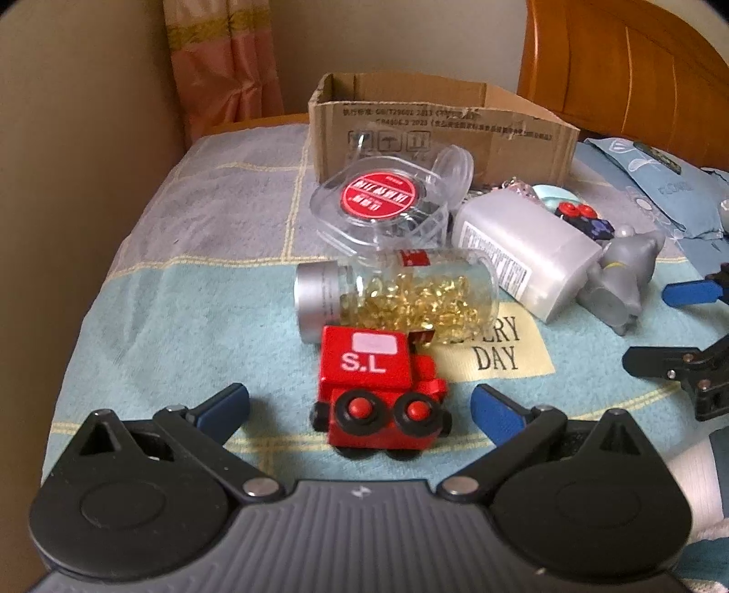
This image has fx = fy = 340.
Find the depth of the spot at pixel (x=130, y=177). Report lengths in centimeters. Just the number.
49.3
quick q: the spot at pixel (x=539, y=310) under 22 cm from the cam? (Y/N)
Y
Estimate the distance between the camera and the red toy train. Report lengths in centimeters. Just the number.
12.5
